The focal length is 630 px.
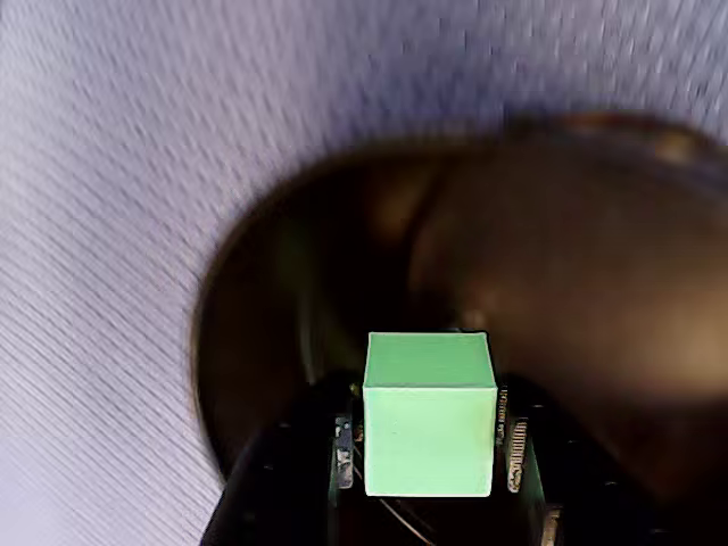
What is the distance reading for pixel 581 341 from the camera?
0.203 meters

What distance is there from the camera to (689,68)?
16.4 centimetres

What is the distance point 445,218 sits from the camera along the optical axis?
0.681 ft

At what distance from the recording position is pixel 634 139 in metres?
0.176

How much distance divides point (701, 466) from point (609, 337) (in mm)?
65

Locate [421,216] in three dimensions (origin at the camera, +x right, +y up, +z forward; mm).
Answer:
(4, 17, 208)

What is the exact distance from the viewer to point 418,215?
0.208 meters

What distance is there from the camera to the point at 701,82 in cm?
16.4

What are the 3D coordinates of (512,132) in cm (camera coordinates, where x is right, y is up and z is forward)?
(3.2, 4.3, 19.2)

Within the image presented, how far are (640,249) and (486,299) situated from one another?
56mm

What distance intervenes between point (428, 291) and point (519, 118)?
6.7 centimetres

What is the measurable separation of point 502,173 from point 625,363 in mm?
76

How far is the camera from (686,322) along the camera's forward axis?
0.187 metres

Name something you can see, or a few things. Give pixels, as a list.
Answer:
- held cube (430, 412)

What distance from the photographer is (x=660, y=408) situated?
19.9 cm
